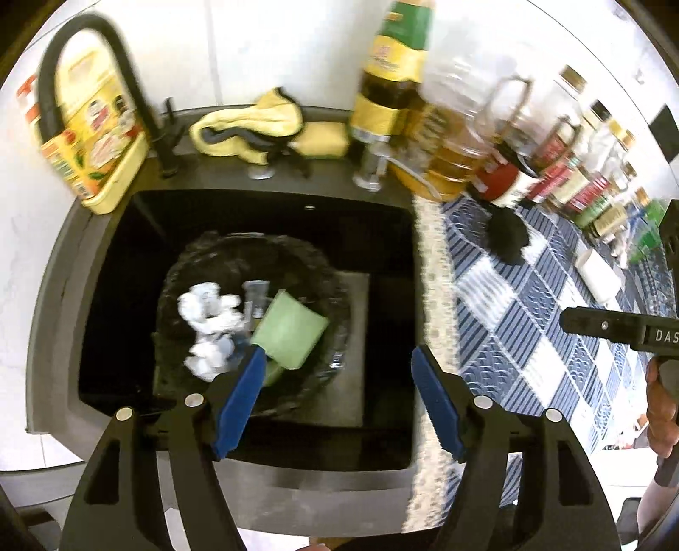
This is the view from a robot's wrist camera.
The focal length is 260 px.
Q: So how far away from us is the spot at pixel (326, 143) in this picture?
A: 0.311m
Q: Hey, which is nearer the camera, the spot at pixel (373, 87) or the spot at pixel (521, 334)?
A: The spot at pixel (373, 87)
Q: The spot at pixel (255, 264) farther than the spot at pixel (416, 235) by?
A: 0.078m
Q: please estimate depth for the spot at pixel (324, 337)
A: 0.307m
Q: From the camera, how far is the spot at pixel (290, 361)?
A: 0.315m
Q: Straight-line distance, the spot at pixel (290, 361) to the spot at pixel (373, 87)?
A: 0.341m
